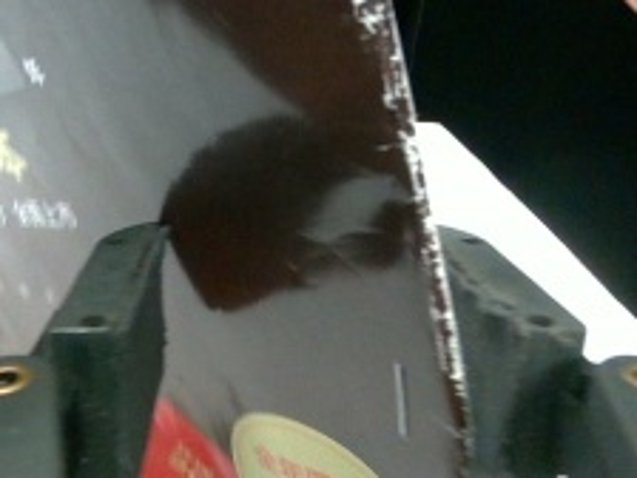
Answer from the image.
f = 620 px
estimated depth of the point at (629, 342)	51.1 cm.
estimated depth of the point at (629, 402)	6.5 cm.
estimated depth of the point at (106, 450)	7.1 cm.
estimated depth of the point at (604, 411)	6.6 cm.
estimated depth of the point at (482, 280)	8.4 cm.
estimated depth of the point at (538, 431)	7.6 cm.
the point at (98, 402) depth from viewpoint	6.9 cm.
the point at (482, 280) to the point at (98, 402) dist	5.1 cm.
